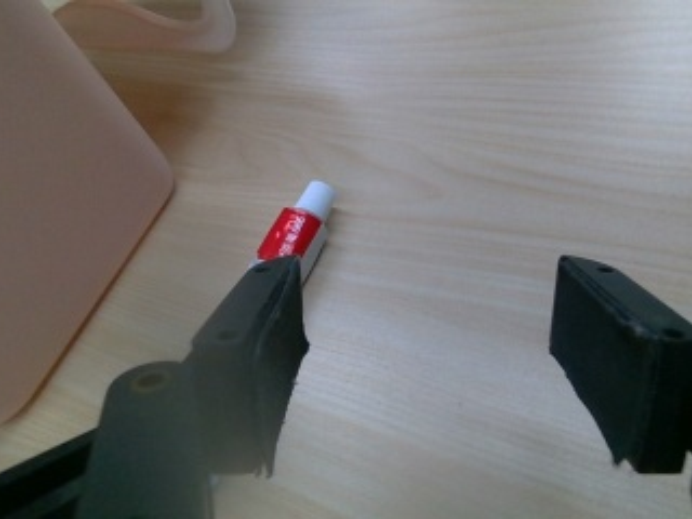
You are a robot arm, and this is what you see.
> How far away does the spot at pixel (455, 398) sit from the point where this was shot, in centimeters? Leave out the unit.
16.2
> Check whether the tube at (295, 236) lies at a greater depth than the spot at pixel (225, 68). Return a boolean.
False
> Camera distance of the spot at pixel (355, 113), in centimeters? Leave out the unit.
25.2
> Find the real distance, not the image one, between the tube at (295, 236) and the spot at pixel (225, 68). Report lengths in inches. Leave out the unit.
6.6
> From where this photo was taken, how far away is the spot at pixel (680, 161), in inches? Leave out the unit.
7.2
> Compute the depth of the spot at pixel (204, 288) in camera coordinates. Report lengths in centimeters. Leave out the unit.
21.8
